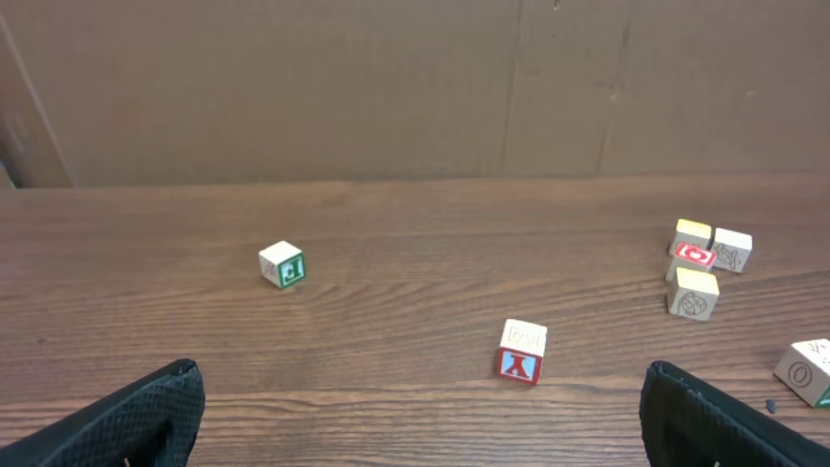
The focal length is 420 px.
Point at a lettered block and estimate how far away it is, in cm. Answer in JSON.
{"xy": [693, 291], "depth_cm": 34.6}
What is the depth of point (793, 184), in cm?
59.9
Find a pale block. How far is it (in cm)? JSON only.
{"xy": [693, 232], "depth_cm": 42.3}
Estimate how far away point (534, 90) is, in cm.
57.4
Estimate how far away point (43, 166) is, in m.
0.627
